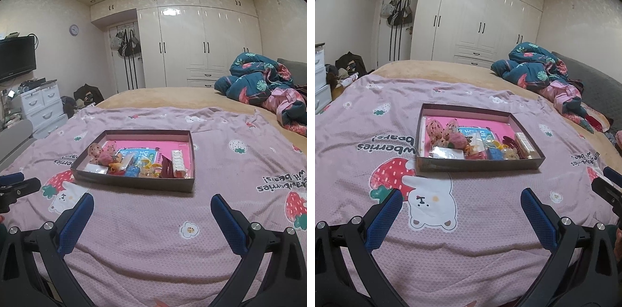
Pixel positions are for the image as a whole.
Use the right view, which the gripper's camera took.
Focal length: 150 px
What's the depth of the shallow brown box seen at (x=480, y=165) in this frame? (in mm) 283 millimeters.
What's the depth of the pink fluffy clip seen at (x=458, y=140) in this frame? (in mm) 296 millimeters.
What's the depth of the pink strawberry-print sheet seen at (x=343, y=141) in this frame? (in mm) 251 millimeters.
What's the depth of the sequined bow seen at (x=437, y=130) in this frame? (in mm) 311 millimeters.
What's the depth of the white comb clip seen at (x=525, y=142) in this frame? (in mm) 360 millimeters.
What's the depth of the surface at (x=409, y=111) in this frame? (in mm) 394 millimeters.
